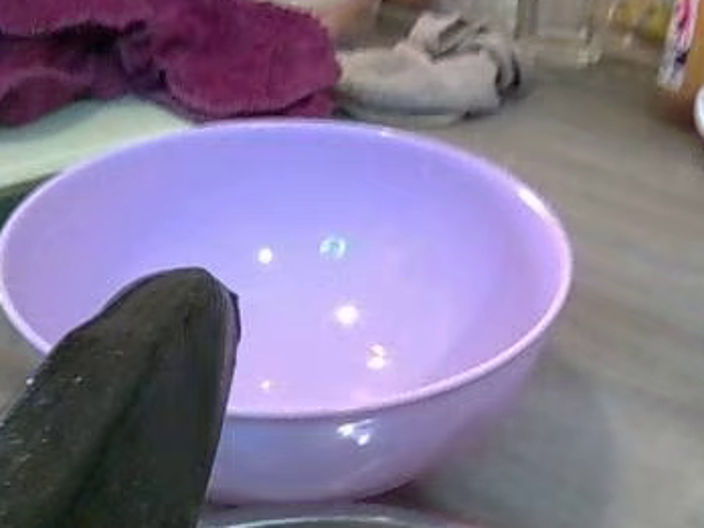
Input: Depth estimate for point column 292, row 179, please.
Output: The camera is 0.263 meters from point column 292, row 179.
Input: Depth estimate for point column 379, row 118, please.
Output: The camera is 0.440 meters from point column 379, row 118.
Input: Depth estimate for point column 19, row 518, please.
Output: The camera is 0.058 meters from point column 19, row 518.
Input: Depth estimate for point column 55, row 280, please.
Output: The camera is 0.205 meters from point column 55, row 280.
Input: Depth estimate for point column 440, row 417, please.
Output: The camera is 0.159 meters from point column 440, row 417.
Input: Depth estimate for point column 684, row 102, please.
Output: The camera is 0.441 meters from point column 684, row 102.
Input: How far is point column 292, row 179 from point column 98, row 486?
Output: Straight line: 0.204 meters.
